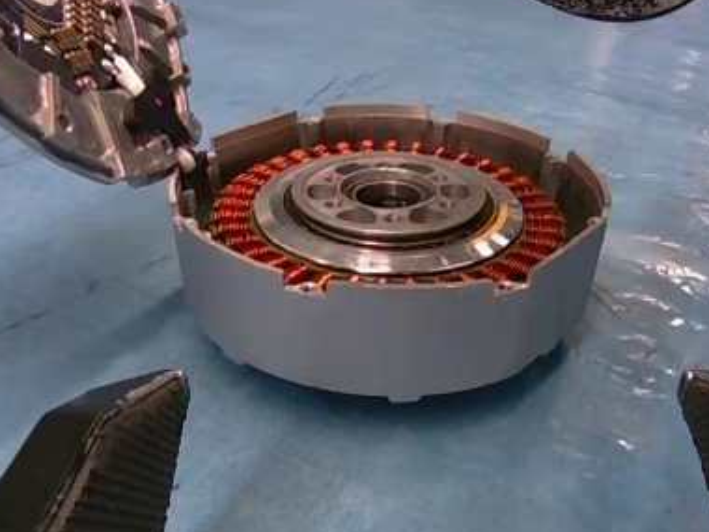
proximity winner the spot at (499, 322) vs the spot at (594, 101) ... the spot at (499, 322)
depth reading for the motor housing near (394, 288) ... 4.8 inches
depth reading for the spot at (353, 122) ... 7.8 inches
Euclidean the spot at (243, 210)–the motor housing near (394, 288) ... 2.2 inches
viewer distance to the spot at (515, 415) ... 5.7 inches
